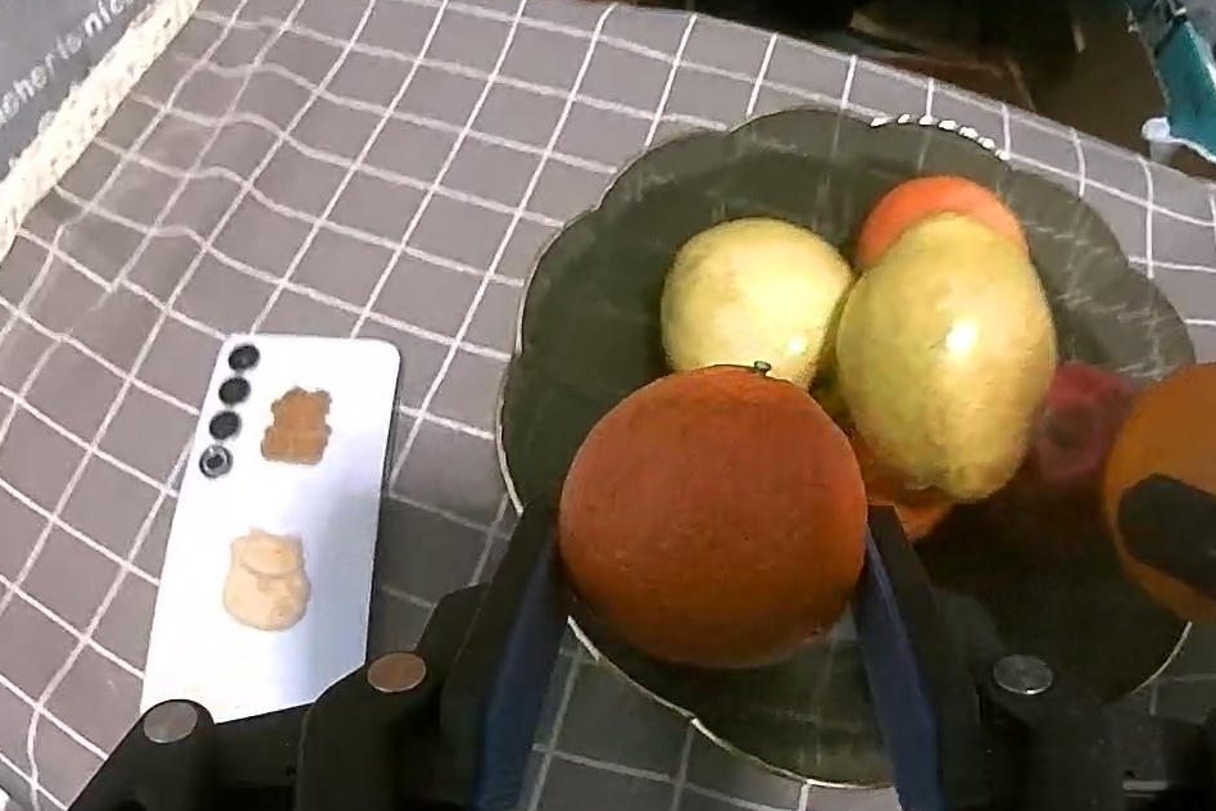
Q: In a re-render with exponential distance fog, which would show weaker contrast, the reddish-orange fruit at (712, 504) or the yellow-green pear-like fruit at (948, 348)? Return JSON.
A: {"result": "the yellow-green pear-like fruit"}
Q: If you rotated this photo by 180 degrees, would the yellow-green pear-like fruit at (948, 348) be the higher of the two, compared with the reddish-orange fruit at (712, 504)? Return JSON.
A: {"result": "no"}
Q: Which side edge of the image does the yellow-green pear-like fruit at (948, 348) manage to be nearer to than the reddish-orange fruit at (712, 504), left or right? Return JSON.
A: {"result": "right"}
